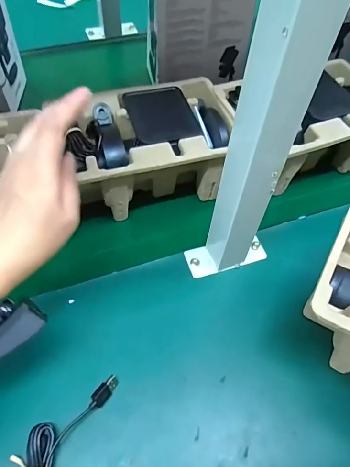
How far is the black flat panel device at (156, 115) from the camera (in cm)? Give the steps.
Edges: (130, 122), (190, 106)
Physical size ~ 7.8 cm
Size in the image = sqrt((190 - 130)**2 + (122 - 106)**2) = 62 px
Focal length ~ 370 px
Distance from the camera = focal length * physical size / size in the image = 370 * 7.8 / 62 = 46.5 cm
